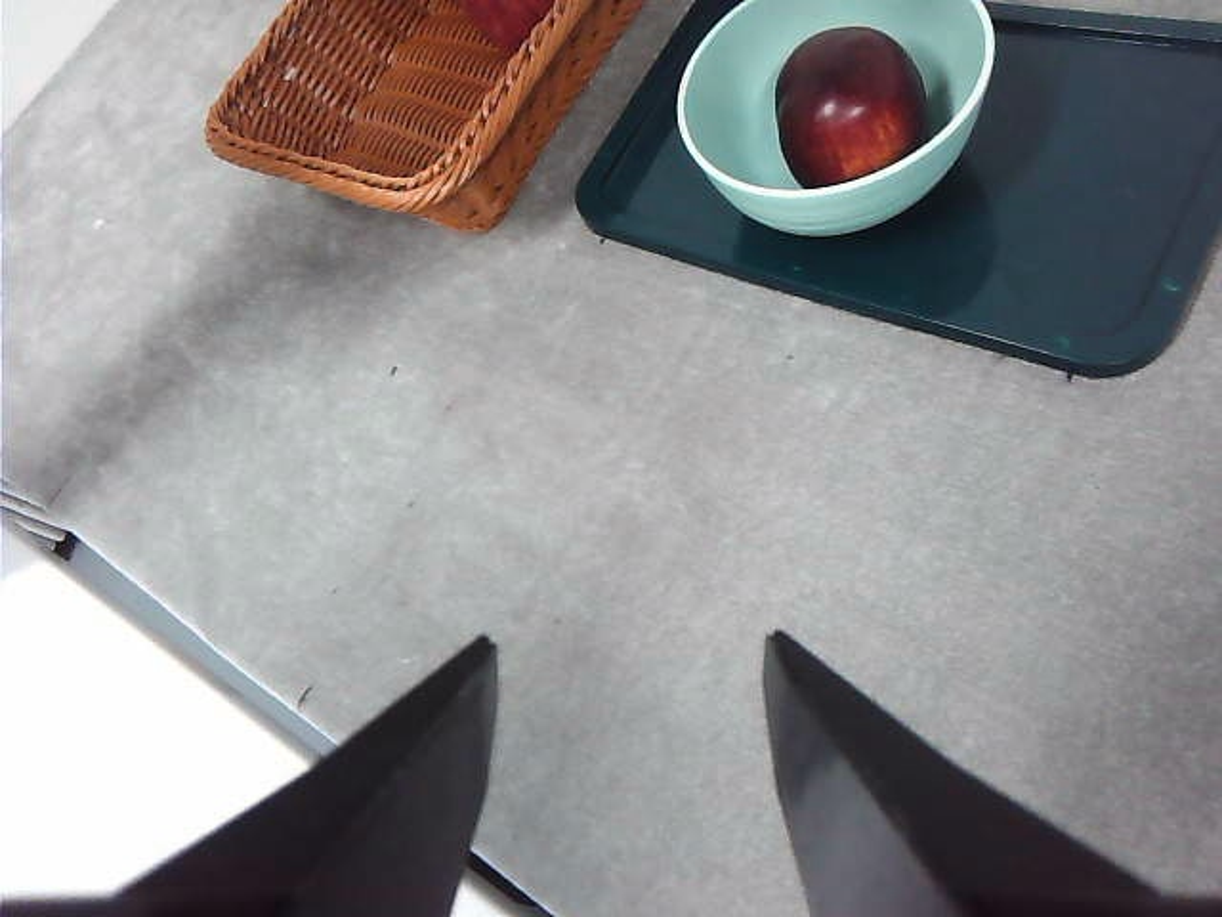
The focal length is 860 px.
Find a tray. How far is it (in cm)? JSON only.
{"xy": [1058, 249], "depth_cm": 33.0}
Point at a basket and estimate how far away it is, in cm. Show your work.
Position in the image: (379, 104)
Endpoints: (209, 115), (562, 115)
Span in pixels = 562 - 209 = 353 px
Actual span ≈ 19.3 cm
Depth = focal length × actual span / span in pixels = 860 × 19.3 / 353 = 47.0 cm
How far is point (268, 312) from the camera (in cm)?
48.0
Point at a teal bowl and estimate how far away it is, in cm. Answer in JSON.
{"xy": [728, 115], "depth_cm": 37.5}
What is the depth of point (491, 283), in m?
0.431
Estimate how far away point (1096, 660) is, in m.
0.272
